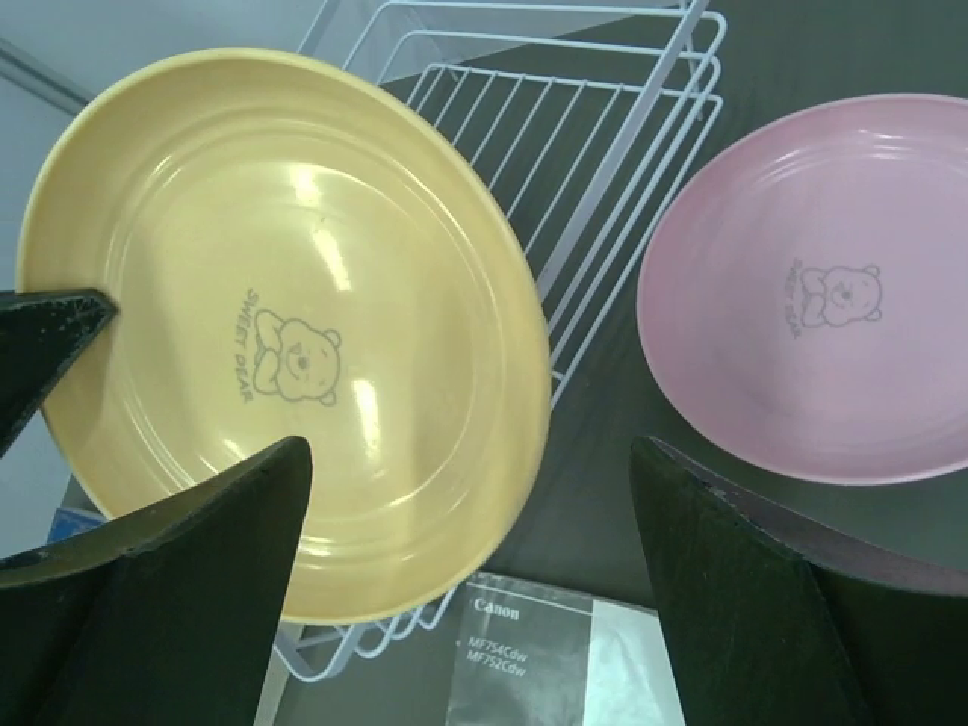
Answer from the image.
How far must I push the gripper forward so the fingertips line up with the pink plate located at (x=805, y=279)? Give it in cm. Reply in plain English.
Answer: Measured along the approach axis, the fingertips are short of the pink plate located at (x=805, y=279) by 15.1 cm.
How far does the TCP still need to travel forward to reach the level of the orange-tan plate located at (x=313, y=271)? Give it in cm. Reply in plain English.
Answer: The approach-axis offset between the TCP and the orange-tan plate located at (x=313, y=271) is 7.9 cm.
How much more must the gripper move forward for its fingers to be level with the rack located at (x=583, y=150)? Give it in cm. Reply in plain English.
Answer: The forward distance from the fingertips along the gripper's pointing direction to the rack located at (x=583, y=150) is 29.9 cm.
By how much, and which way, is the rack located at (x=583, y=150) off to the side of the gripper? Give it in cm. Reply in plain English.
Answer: The lateral move that lines the hand up with the rack located at (x=583, y=150) is 7.4 cm to the right.
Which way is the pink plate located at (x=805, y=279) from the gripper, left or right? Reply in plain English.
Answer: To grasp the pink plate located at (x=805, y=279), the jaws have to slide right.
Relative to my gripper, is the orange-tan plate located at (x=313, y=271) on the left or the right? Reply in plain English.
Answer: To line up with the orange-tan plate located at (x=313, y=271), the gripper must shift left.
